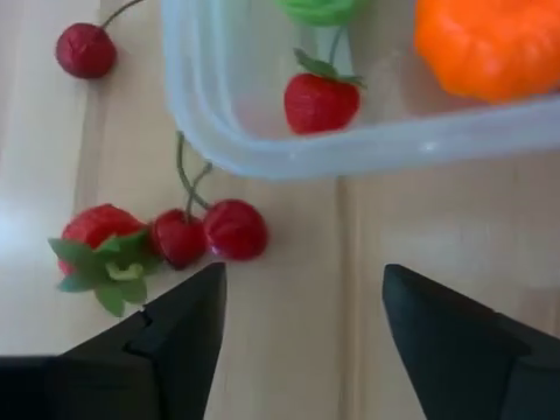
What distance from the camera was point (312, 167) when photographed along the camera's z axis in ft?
0.258

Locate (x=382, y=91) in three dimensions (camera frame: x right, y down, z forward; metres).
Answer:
(0.039, -0.046, 0.146)

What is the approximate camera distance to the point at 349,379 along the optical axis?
0.434 ft

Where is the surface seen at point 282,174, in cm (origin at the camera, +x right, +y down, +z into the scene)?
(0.1, -0.7, 8.0)

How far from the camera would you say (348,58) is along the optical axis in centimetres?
15.1

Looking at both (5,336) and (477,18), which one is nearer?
(477,18)

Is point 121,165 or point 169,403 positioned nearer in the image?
point 169,403

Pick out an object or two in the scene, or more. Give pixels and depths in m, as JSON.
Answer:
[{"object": "strawberry", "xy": [105, 238], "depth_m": 0.129}]

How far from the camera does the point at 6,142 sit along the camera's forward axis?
17.9 cm

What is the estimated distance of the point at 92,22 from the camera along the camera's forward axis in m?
0.181

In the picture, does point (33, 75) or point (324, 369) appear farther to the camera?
point (33, 75)

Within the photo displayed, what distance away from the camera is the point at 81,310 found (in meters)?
0.157

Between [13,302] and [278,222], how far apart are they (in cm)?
12.5

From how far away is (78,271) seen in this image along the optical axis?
125 mm

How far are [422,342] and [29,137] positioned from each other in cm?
18.9

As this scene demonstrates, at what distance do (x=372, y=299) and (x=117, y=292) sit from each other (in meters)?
0.090

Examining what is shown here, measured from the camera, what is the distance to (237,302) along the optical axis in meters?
0.144

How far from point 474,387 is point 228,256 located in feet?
0.283
